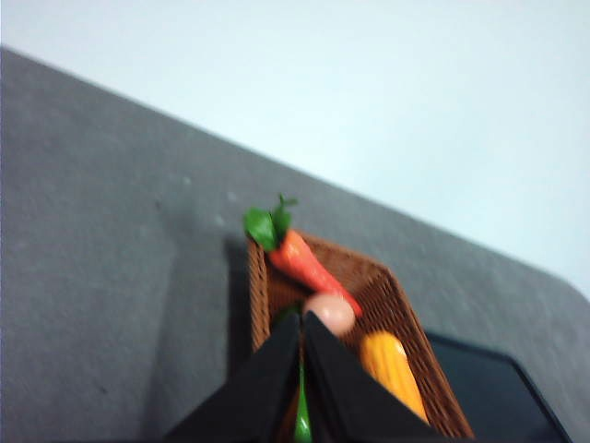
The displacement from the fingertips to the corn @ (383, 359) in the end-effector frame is 0.075 meters to the right, 0.184 meters down and 0.214 meters forward.
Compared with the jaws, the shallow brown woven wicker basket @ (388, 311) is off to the right.
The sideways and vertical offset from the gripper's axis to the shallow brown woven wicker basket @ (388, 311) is 0.099 meters to the right and 0.195 meters down.
